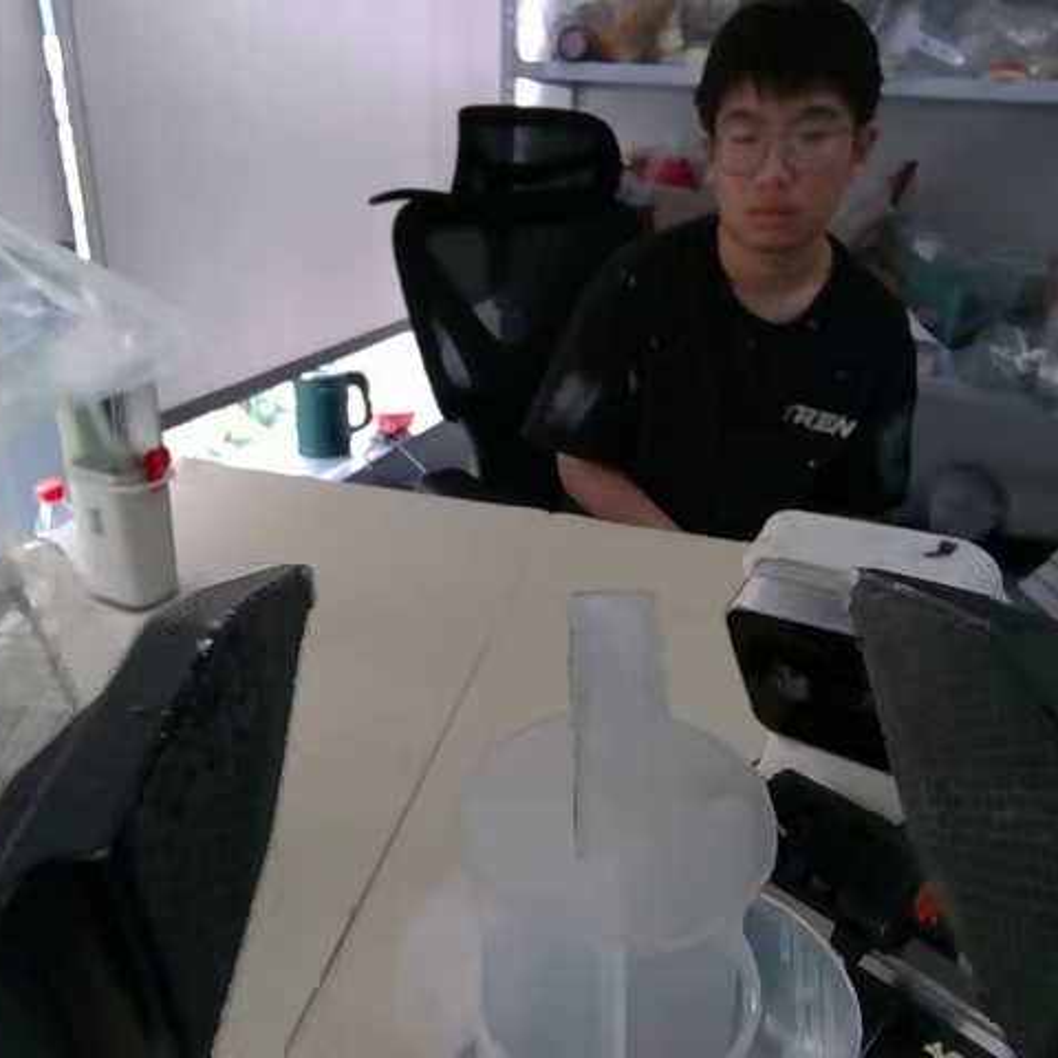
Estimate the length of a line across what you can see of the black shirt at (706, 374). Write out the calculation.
Real size ≈ 44.2 cm
Endpoints: (564, 344), (911, 418)
Size in pixels = √((911 − 564)² + (418 − 344)²) = 355 px
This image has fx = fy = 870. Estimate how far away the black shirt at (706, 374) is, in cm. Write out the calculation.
Distance = focal length × real size ÷ size in pixels = 870 × 44.2 ÷ 355 = 108.3 cm
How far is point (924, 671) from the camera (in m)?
0.088
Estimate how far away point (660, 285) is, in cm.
101.7
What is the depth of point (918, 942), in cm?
15.7
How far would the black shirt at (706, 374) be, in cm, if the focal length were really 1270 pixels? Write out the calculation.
Distance = focal length × real size ÷ size in pixels = 1270 × 44.2 ÷ 355 = 158.1 cm
